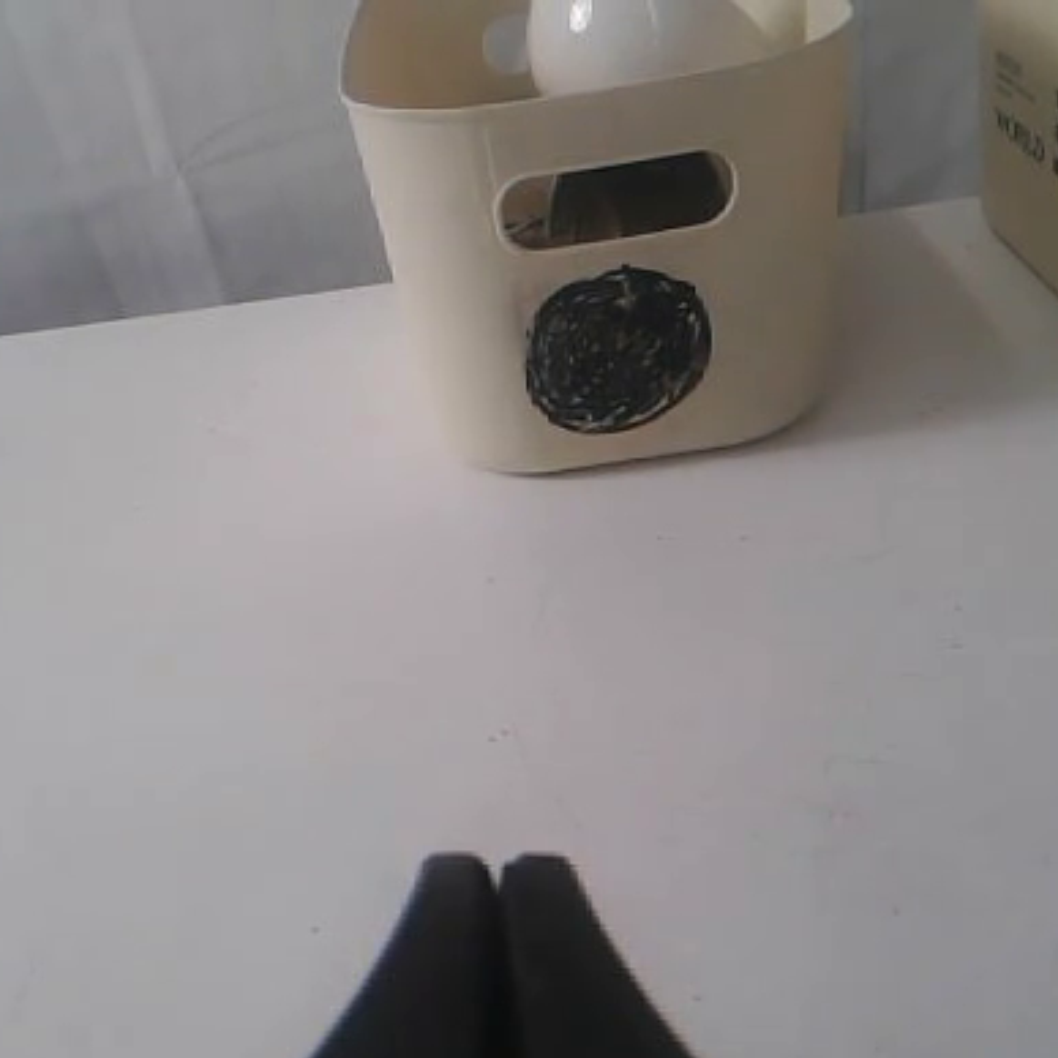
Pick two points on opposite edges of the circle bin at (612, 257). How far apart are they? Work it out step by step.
Physical size ≈ 15.9 cm
Edges: (385, 237), (838, 237)
Size in the image = 838 - 385 = 453 px
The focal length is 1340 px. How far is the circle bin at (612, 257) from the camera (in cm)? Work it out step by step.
Depth = focal length * physical size / size in the image = 1340 * 15.9 / 453 = 47.0 cm
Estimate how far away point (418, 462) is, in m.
0.543
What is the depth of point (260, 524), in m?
0.521
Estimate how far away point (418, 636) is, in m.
0.443
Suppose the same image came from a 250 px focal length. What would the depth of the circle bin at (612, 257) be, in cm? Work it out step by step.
Depth = focal length * physical size / size in the image = 250 * 15.9 / 453 = 8.8 cm
